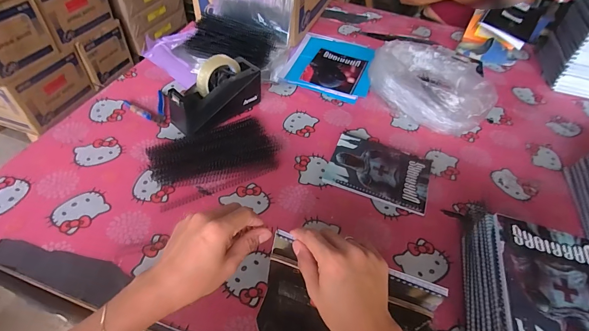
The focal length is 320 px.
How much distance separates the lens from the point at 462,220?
58.9cm

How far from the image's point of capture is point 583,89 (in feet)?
3.003

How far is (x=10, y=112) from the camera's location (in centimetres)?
170.3

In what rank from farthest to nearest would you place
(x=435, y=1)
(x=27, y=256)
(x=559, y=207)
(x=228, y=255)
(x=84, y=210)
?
1. (x=435, y=1)
2. (x=559, y=207)
3. (x=84, y=210)
4. (x=27, y=256)
5. (x=228, y=255)

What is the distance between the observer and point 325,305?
311 millimetres

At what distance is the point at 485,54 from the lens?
101.7cm

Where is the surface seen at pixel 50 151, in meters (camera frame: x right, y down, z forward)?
(-0.487, -0.029, 0.640)

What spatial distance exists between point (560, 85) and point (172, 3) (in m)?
2.587

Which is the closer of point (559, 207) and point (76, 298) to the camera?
point (76, 298)

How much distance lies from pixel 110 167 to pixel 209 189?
0.204 m

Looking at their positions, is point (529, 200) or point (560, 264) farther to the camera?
point (529, 200)

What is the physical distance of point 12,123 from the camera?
1855 millimetres

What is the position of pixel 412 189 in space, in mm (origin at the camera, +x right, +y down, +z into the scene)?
(231, 47, 627)

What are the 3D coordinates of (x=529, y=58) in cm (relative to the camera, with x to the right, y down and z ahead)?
(80.6, -36.8, 109.7)

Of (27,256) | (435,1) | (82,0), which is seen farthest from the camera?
(82,0)

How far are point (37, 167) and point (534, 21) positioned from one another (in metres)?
1.368

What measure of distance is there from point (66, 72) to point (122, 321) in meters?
2.079

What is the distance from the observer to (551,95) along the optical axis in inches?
36.73

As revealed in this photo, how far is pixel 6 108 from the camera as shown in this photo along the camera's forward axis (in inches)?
66.32

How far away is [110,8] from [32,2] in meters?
0.518

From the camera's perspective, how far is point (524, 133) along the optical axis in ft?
2.635

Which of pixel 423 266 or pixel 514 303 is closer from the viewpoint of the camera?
pixel 514 303

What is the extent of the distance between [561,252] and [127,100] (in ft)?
2.893
